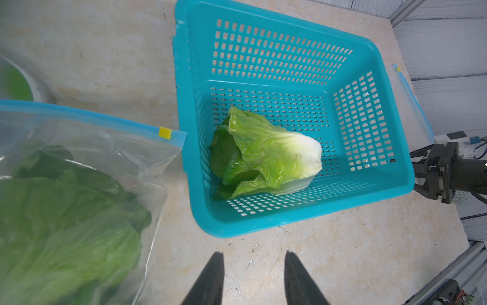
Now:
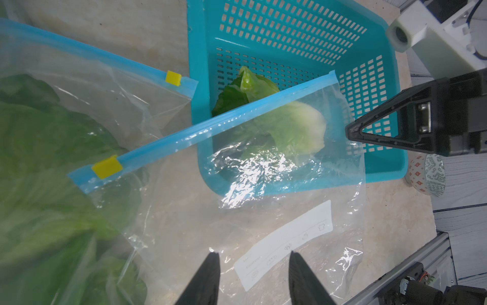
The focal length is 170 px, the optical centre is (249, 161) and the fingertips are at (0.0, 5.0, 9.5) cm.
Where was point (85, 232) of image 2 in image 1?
[91, 282]
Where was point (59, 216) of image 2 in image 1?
[66, 271]
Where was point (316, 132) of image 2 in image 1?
[311, 156]
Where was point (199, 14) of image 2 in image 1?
[185, 73]
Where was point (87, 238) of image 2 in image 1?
[92, 288]
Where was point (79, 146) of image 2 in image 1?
[85, 205]
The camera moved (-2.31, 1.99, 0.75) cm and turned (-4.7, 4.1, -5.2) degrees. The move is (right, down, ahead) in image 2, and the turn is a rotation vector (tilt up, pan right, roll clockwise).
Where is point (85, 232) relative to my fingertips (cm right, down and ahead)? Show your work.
In image 1: (91, 282)
Lens distortion: small, but non-square pixels can throw off triangulation
Estimated depth ≈ 13.6 cm
Right of the camera ≈ -13.2 cm
Down from the camera ≈ 5.3 cm
From the fingertips = (right, down, depth) − fingertips = (-13.2, 5.3, 13.6) − (0.0, 5.0, 9.5) = (-13.2, 0.3, 4.1) cm
Between the fingers? no
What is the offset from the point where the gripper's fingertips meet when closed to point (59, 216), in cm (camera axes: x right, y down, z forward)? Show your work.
In image 1: (66, 271)
Lens distortion: small, but non-square pixels can throw off triangulation
Estimated depth ≈ 12.4 cm
Right of the camera ≈ -13.9 cm
Down from the camera ≈ 3.7 cm
From the fingertips = (right, down, depth) − fingertips = (-13.9, 3.7, 12.4) − (0.0, 5.0, 9.5) = (-13.9, -1.3, 2.9) cm
Between the fingers? no
